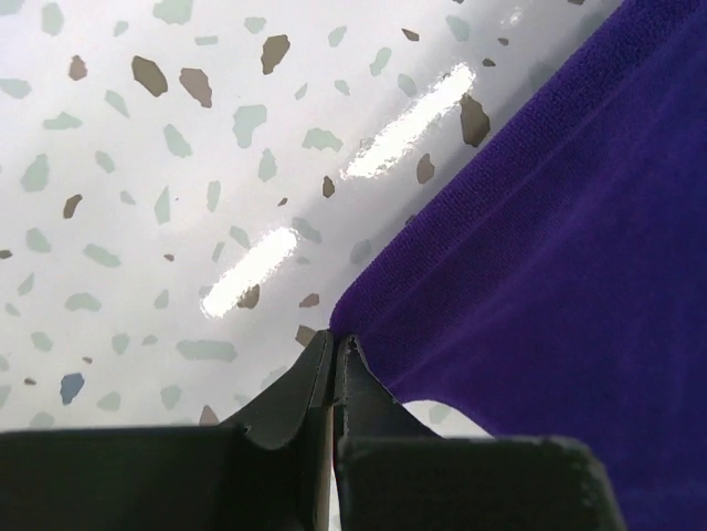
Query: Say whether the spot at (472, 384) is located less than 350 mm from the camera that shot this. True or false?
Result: true
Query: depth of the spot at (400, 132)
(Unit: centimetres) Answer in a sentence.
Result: From the viewpoint of this photo, the spot at (400, 132) is 20.8 cm away.
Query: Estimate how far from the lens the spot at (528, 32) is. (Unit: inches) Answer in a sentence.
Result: Measured from the camera, the spot at (528, 32) is 7.9 in away.
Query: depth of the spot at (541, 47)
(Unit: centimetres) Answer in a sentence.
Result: The z-distance from the camera to the spot at (541, 47) is 20.2 cm.
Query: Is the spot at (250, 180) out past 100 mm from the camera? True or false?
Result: true
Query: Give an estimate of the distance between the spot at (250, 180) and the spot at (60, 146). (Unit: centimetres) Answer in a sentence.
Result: The Euclidean distance from the spot at (250, 180) to the spot at (60, 146) measures 9.4 cm.
